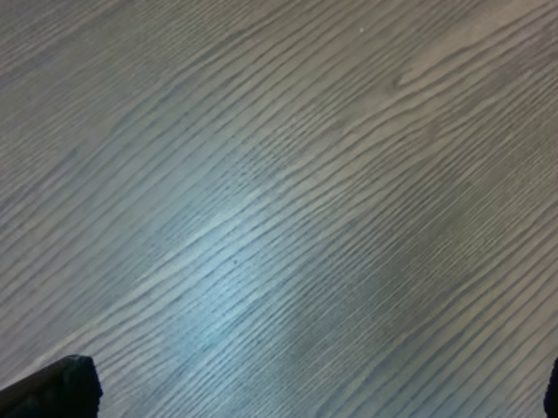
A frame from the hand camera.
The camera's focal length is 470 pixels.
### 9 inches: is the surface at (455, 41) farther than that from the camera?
yes

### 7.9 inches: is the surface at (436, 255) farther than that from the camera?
yes

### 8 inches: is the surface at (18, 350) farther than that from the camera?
yes

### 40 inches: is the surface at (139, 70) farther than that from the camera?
no

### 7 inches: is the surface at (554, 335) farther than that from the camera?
yes

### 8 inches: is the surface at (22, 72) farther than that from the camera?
yes

